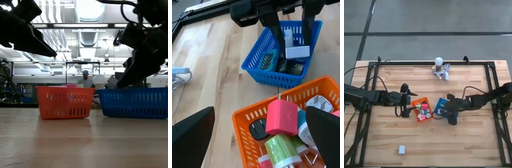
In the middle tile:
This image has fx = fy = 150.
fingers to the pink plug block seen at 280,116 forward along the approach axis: 6.0 cm.
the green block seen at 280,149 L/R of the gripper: Right.
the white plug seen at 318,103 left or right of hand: Right.
